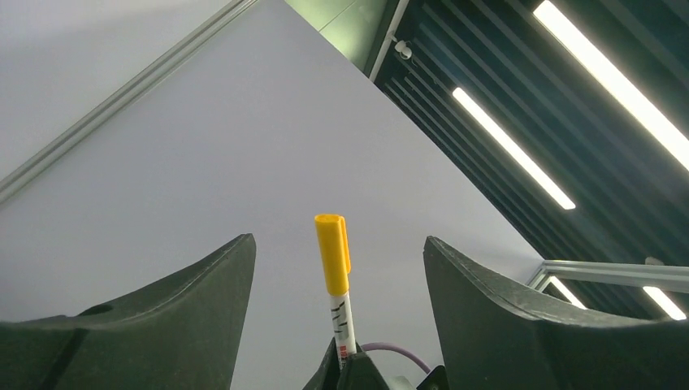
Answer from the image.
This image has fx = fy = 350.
Operator: The yellow cap at pixel 331,227 — depth?
1) 13 inches
2) 6 inches
Robot: 2) 6 inches
